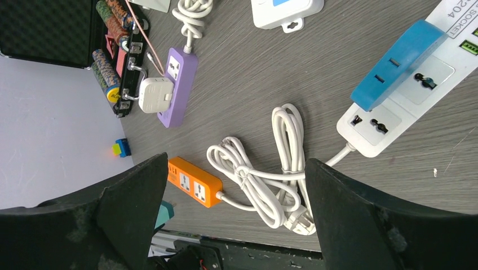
If the arm is centered on the white power strip seen at x=450, y=64 and needs to be centered on the orange power strip seen at x=194, y=181, does it move left or right in the camera view?
(a) right
(b) left
b
Is the purple power strip seen at x=181, y=67 the wrong answer to 'which is more to the right in this image, the purple power strip seen at x=181, y=67 or the white power strip seen at x=450, y=64?'
(a) no
(b) yes
b
Would the orange power strip seen at x=194, y=181 lead if the orange power strip seen at x=194, y=181 and the white power strip seen at x=450, y=64 got reeled in toward the camera together?
(a) no
(b) yes
a
Does the white power strip seen at x=450, y=64 fail to be nearer the lens than the orange power strip seen at x=194, y=181?
(a) no
(b) yes
a
